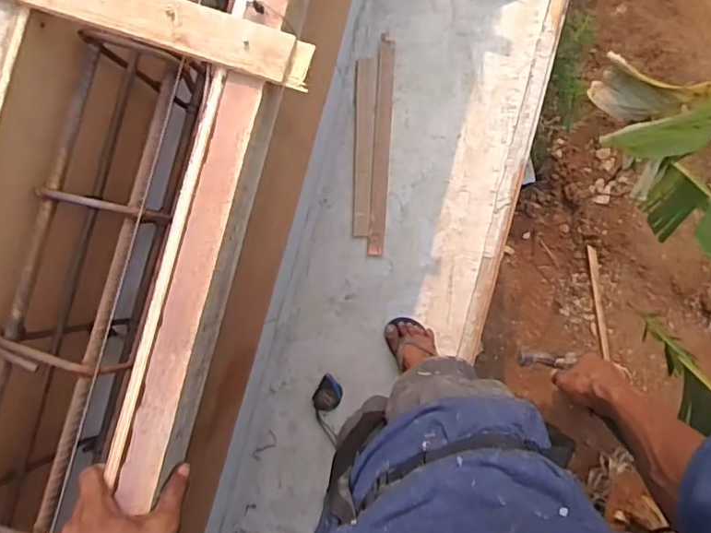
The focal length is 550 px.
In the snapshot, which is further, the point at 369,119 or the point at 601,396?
the point at 369,119

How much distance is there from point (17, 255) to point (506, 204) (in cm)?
106.0

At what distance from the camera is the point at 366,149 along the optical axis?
1354 millimetres

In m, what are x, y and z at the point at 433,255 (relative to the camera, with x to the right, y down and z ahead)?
(0.195, -0.026, 1.353)

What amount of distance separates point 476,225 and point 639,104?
0.457 m

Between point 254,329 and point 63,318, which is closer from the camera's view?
point 63,318

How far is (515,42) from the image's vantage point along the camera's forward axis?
1.332 metres

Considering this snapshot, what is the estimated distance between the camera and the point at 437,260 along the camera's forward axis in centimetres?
135.2

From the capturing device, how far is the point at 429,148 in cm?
135.1

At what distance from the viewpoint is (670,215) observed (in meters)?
1.840

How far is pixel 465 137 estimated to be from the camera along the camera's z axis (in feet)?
4.410

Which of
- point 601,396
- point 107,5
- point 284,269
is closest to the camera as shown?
point 107,5

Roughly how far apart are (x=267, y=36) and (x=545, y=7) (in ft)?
3.665

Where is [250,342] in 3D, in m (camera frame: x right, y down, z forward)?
(-0.141, 0.103, 0.759)

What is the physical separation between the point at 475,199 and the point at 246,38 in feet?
3.134

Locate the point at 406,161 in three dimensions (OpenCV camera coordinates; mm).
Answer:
(127, -258, 1354)

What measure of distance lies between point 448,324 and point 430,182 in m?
0.353

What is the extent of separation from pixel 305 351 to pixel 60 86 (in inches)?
37.24

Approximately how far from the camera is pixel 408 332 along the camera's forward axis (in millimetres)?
1319

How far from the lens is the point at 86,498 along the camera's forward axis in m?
0.474

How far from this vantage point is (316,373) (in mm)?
1399

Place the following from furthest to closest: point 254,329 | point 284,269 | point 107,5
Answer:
point 284,269, point 254,329, point 107,5
